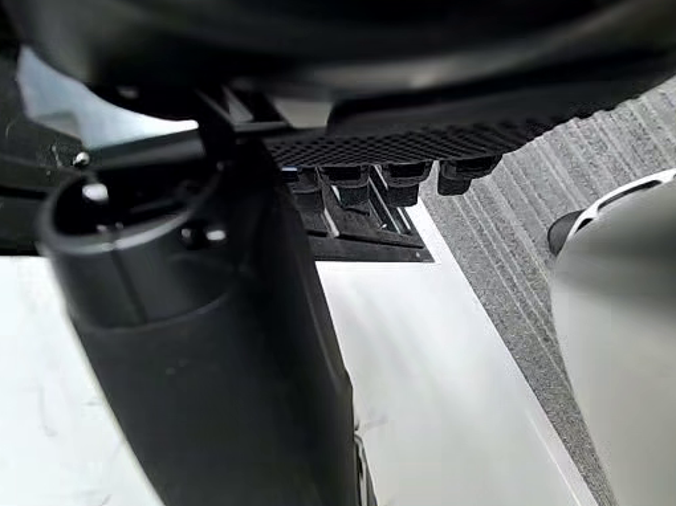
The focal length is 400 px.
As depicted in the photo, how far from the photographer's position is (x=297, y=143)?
2.68 inches

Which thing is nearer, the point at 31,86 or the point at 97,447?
the point at 31,86

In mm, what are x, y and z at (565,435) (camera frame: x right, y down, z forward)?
(322, 258, 534)

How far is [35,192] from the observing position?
157 millimetres

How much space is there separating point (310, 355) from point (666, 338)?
0.419ft

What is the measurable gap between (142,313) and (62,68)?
0.031 meters

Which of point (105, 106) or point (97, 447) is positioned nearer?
point (105, 106)

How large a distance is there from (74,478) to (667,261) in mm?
200

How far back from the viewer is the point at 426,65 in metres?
0.049

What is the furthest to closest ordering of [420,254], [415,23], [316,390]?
1. [420,254]
2. [316,390]
3. [415,23]

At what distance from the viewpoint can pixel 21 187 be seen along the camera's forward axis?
15.4 centimetres

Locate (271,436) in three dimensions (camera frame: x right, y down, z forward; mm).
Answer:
(-10, 28, 60)

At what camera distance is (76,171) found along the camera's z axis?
0.561 feet

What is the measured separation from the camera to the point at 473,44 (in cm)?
4.6

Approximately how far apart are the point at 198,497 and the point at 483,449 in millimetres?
366

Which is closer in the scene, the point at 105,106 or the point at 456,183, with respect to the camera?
the point at 105,106

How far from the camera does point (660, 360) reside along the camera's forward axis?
0.402 feet

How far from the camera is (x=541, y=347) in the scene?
558 mm

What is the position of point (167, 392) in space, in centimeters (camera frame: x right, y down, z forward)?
(-2.3, 1.9, 5.5)

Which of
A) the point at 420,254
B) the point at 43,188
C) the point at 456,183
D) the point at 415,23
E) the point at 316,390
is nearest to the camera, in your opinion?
the point at 415,23

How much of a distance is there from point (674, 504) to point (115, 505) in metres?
0.146

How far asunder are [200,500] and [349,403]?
1.20 inches

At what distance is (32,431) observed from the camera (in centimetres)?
11.5
